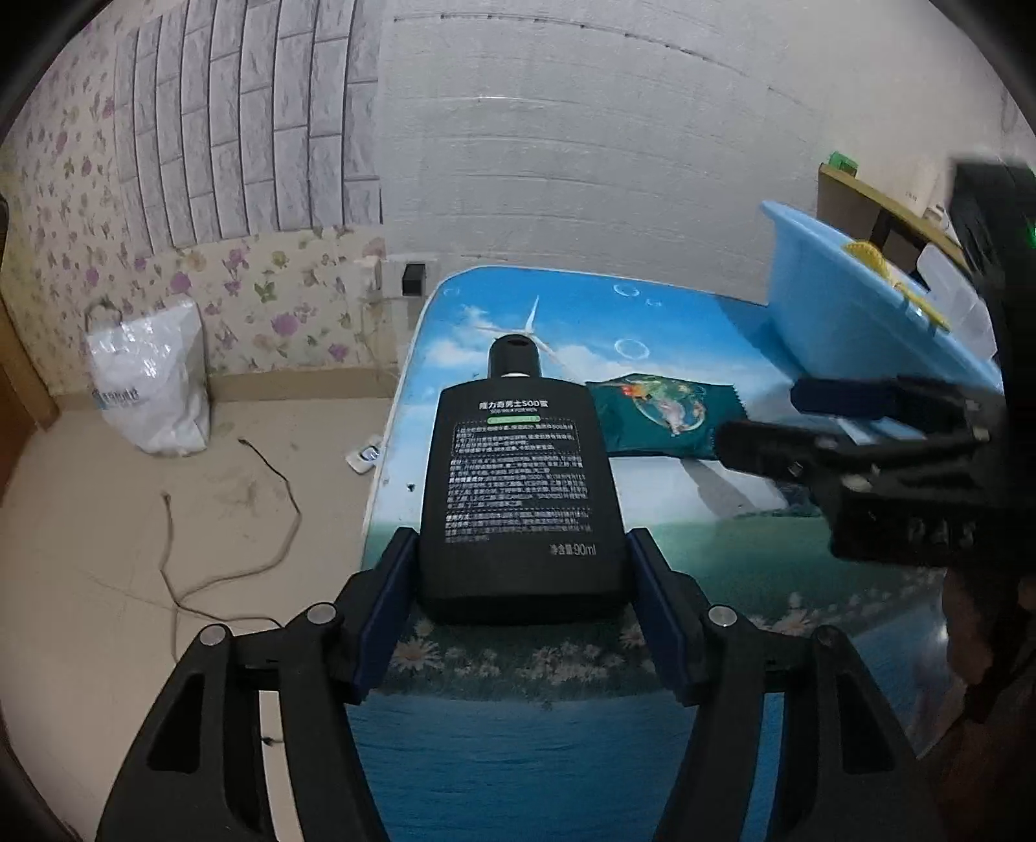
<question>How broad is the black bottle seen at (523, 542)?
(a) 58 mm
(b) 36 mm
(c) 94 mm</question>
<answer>a</answer>
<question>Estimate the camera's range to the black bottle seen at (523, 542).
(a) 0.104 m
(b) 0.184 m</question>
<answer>a</answer>
